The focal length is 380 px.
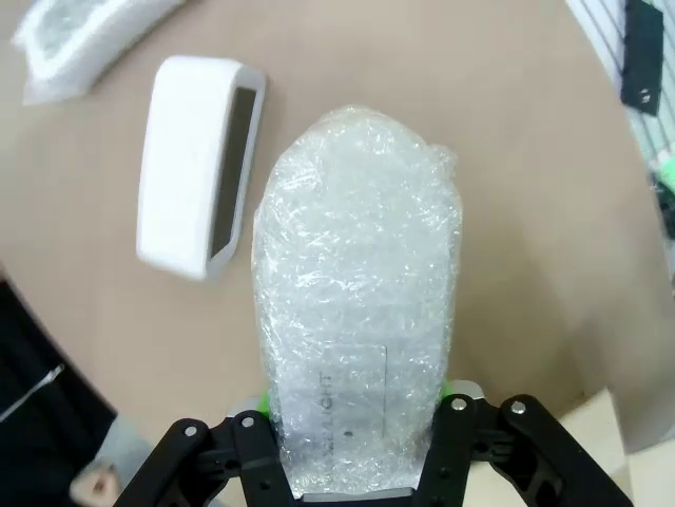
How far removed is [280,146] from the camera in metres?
0.26

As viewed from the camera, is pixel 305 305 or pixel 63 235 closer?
pixel 305 305

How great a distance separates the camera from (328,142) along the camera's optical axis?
9.3cm

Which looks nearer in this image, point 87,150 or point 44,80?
point 44,80

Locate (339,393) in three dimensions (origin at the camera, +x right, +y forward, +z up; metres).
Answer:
(0.001, 0.098, -0.037)

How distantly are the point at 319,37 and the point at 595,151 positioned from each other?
221 mm

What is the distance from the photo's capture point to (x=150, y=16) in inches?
8.18

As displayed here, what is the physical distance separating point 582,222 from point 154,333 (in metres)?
0.39

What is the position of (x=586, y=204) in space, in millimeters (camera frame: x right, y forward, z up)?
(197, 253, 41)

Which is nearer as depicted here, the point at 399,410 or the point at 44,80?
the point at 399,410

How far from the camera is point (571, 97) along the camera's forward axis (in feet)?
0.74

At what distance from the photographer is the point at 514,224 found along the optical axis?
10.42 inches

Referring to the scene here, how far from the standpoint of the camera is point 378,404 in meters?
0.10

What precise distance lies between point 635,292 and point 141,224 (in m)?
0.40

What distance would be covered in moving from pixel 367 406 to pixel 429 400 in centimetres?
1.8

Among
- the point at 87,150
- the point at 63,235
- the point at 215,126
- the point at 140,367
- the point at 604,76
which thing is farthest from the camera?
the point at 140,367

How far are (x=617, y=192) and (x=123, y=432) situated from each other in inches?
88.62

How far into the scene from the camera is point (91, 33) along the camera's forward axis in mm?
185

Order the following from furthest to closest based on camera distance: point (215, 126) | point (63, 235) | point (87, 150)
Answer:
point (63, 235) > point (87, 150) > point (215, 126)

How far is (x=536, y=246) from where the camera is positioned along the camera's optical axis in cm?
26.9

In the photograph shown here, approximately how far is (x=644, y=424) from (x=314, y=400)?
0.49m

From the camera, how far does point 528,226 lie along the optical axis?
26.4 cm

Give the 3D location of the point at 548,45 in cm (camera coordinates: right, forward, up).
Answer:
(15.3, 21.4, 15.1)
